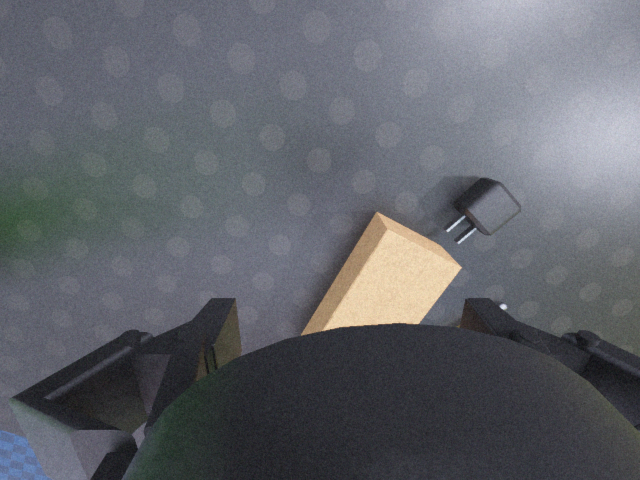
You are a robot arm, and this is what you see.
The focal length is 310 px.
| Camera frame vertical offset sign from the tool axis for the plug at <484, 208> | up |
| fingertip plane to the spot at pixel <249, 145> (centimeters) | 13.2 |
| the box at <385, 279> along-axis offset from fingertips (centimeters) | 9.1 |
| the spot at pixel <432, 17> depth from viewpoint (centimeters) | 18.4 |
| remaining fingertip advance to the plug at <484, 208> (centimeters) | 10.5 |
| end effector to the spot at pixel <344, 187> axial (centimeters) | 13.1 |
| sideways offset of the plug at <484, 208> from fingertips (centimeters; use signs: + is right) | +9.6 |
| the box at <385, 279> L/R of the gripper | right |
